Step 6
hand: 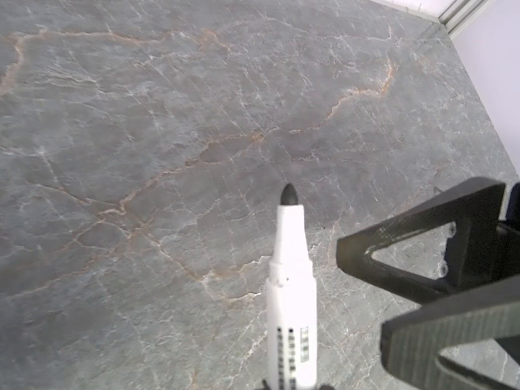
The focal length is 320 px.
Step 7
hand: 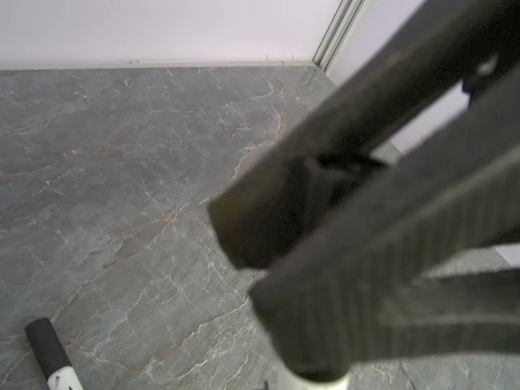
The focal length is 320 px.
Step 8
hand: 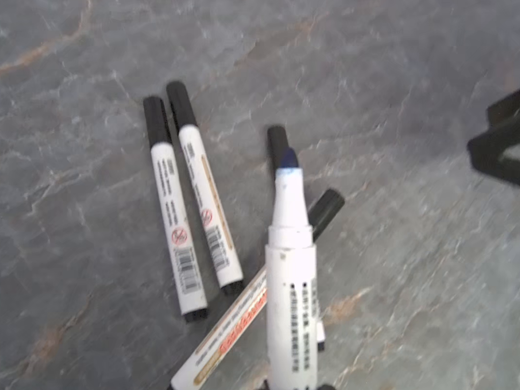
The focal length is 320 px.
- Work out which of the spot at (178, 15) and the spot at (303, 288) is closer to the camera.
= spot at (303, 288)
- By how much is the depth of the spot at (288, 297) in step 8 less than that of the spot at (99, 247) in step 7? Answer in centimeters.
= 17.8
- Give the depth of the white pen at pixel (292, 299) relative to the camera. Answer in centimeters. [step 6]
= 8.2
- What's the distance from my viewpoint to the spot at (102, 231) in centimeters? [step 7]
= 27.1
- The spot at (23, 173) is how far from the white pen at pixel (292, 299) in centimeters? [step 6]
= 18.6
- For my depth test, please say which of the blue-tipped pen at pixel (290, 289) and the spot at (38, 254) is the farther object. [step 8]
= spot at (38, 254)
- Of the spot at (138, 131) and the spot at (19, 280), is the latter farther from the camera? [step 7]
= nope
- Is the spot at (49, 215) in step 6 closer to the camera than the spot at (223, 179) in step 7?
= yep
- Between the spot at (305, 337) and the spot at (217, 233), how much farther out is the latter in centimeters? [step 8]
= 11.0
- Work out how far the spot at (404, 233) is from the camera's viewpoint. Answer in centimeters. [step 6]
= 14.0
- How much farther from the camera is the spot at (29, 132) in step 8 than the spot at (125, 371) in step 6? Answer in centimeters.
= 4.6
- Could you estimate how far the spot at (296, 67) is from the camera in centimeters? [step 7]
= 63.3
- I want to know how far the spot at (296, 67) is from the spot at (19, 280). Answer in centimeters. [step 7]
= 54.1
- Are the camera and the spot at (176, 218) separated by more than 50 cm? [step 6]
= nope
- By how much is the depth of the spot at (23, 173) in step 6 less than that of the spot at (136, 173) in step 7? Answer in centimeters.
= 12.4
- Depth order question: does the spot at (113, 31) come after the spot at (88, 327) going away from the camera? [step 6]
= yep
